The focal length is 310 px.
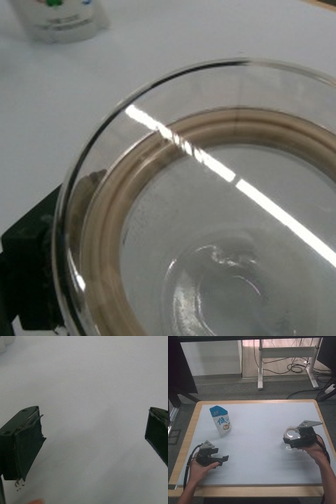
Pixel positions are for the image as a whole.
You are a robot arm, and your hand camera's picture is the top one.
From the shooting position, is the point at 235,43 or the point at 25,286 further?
the point at 235,43

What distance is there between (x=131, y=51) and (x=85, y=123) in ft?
0.351

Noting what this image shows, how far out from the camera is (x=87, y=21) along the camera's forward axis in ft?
1.118

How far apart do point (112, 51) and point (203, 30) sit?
4.01 inches

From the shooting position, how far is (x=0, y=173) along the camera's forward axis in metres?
0.253

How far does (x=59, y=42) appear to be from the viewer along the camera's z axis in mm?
354

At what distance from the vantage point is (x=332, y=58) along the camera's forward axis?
275 mm

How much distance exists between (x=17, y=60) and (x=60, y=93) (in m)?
0.085

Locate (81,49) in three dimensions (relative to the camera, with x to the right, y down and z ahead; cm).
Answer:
(-9.2, -12.8, 34.3)

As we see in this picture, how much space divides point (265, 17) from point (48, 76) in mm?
243

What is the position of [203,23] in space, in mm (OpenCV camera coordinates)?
(41, -165, 344)

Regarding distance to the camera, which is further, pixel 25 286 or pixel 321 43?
pixel 321 43

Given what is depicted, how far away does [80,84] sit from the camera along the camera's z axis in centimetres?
30.6

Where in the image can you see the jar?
(248, 210)

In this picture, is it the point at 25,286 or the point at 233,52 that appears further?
the point at 233,52

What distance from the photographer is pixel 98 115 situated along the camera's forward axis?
0.903 feet

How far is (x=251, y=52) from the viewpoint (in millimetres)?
299

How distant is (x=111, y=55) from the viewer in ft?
1.077
